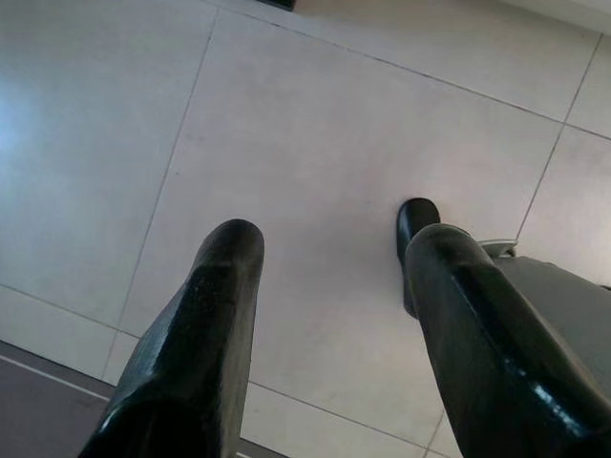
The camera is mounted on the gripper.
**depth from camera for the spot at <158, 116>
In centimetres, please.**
Around 65.7 centimetres

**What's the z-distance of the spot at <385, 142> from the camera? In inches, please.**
Around 24.3 inches

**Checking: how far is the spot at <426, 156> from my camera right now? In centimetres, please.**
Around 61.4 centimetres

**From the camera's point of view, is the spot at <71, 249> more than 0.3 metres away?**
Yes

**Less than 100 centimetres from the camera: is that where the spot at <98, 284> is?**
Yes

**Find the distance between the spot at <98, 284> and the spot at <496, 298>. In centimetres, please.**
Around 75.8 centimetres

